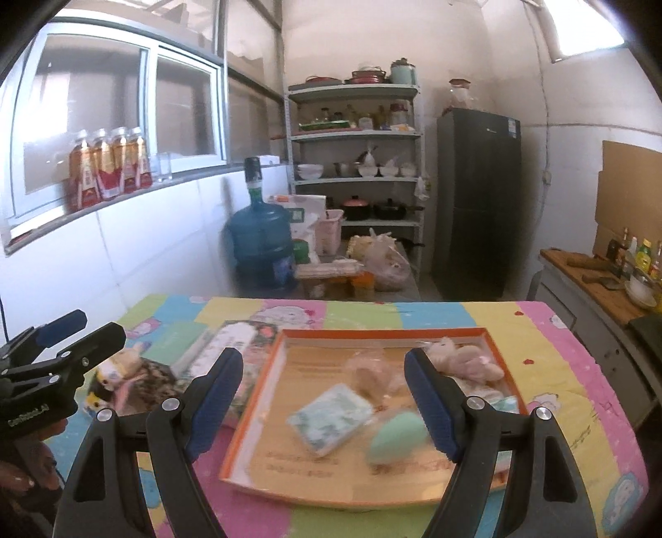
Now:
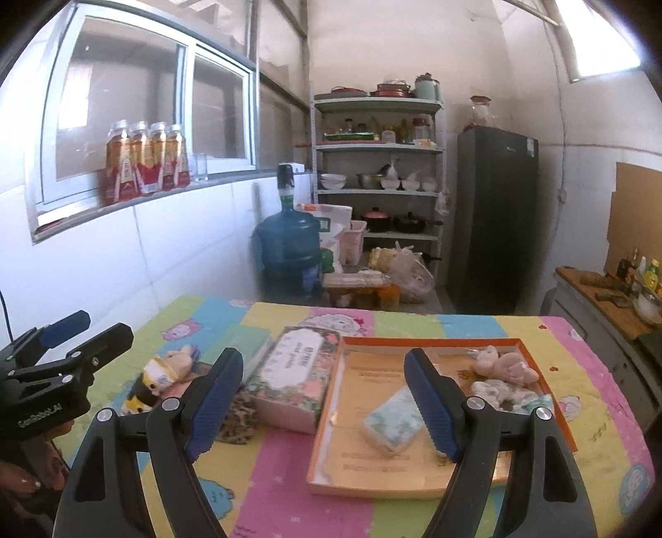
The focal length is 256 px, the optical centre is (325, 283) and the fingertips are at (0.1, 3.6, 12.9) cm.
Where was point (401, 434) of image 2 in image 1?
[326, 437]
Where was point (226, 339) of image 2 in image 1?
[168, 334]
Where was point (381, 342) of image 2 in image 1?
[322, 334]
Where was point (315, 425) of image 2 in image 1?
[237, 421]
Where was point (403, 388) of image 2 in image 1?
[337, 385]
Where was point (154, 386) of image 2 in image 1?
[107, 381]
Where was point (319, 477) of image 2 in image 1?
[240, 475]
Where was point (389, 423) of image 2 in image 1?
[312, 424]
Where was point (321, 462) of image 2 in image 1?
[245, 460]
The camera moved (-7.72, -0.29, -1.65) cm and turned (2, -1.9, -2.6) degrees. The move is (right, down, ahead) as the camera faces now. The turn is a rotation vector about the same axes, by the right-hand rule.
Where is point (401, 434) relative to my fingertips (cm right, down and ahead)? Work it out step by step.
In image 1: (326, 437)
Lens distortion: too large to triangulate
Estimated depth: about 21.7 cm
Right of the camera: about 7.7 cm
Down from the camera: about 15.3 cm
From the fingertips = (right, down, depth) - fingertips = (7.7, 15.3, 21.7) - (0.1, 3.6, 12.9) = (7.6, 11.7, 8.8) cm
Would the fingertips close on that exact spot? no
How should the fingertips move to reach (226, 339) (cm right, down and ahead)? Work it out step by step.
In image 1: (168, 334)
Lens distortion: too large to triangulate
Estimated depth: about 31.8 cm
Right of the camera: about -13.2 cm
Down from the camera: about 7.5 cm
From the fingertips = (right, down, depth) - fingertips = (-13.2, 7.5, 31.8) - (0.1, 3.6, 12.9) = (-13.3, 3.9, 18.9) cm
Would the fingertips close on that exact spot? no
